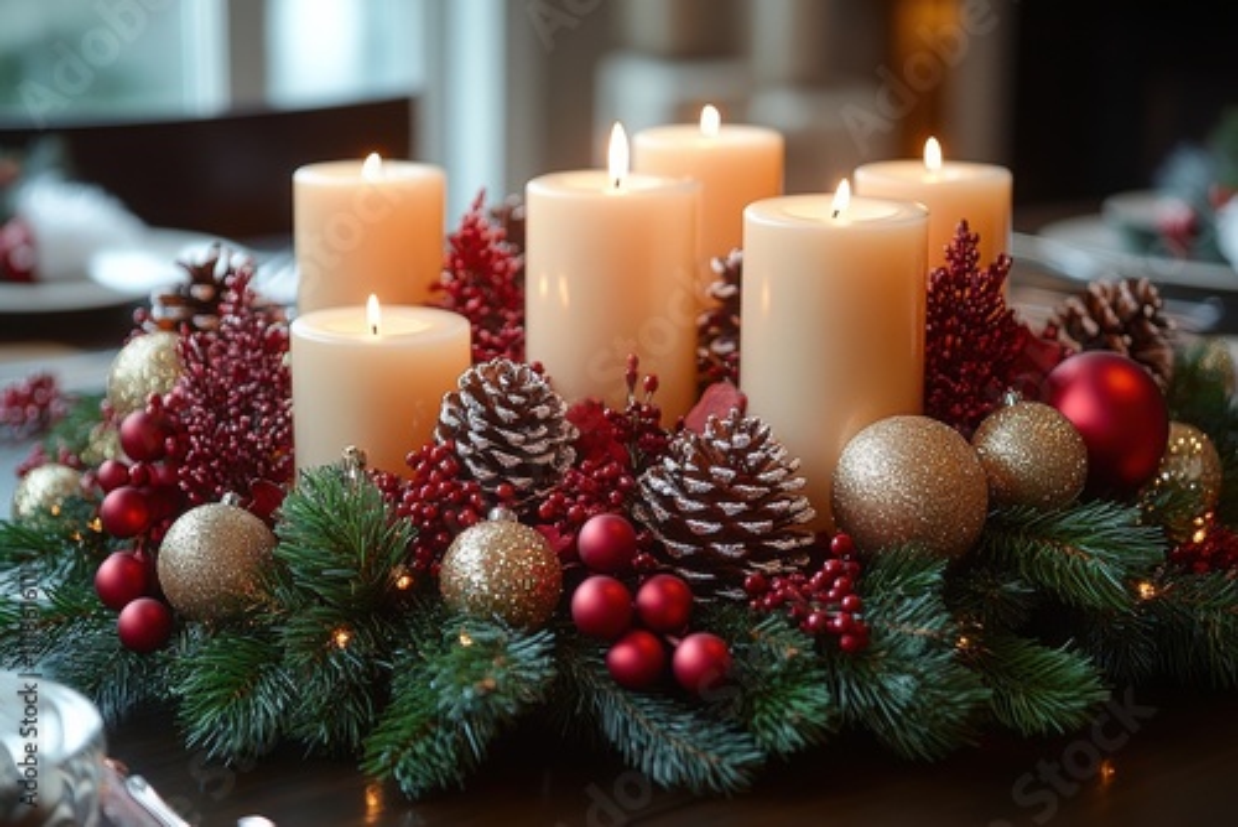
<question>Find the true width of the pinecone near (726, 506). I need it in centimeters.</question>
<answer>6.5 centimeters.</answer>
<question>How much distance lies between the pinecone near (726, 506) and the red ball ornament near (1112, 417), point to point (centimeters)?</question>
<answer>18.7 centimeters.</answer>
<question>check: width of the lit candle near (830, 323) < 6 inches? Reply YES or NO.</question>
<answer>YES.</answer>
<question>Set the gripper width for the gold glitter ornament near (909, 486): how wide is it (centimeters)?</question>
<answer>6.0 centimeters.</answer>
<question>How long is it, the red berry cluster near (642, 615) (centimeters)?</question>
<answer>7.6 centimeters.</answer>
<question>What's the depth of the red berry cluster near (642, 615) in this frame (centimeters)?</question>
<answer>111.2 centimeters.</answer>
